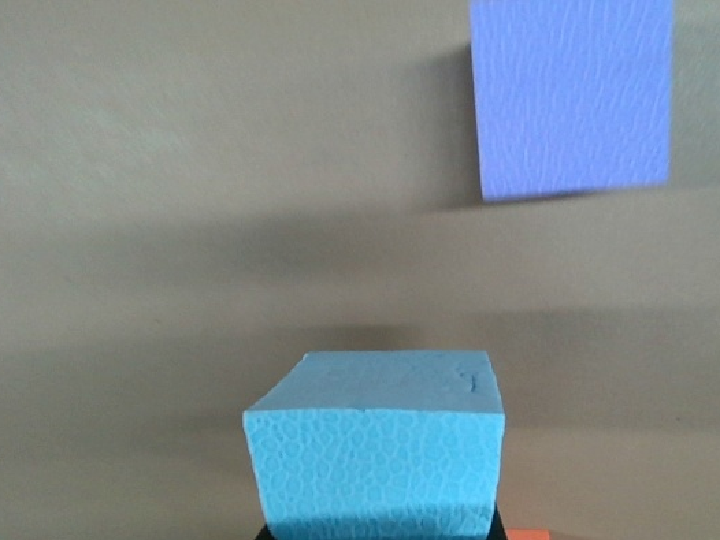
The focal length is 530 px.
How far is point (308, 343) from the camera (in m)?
0.264
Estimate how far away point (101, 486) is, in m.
0.304
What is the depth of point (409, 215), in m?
0.240
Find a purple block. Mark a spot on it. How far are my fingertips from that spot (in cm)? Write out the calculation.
Where the fingertips would meet: pixel (388, 522), depth ≈ 16.4 cm
Purple block: pixel (571, 97), depth ≈ 16.6 cm
Forward = object depth − fingertip depth = 16.6 − 16.4 = 0.2 cm
Right of the fingertips ≈ 5.7 cm
Down from the fingertips ≈ -13.3 cm
Straight-line distance = √(forward² + right² + down²) = √(0.2² + 5.7² + (-13.3)²) = 14.5 cm
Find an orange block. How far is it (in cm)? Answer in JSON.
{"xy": [530, 535], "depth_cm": 28.8}
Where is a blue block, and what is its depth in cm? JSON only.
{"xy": [378, 479], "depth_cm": 12.5}
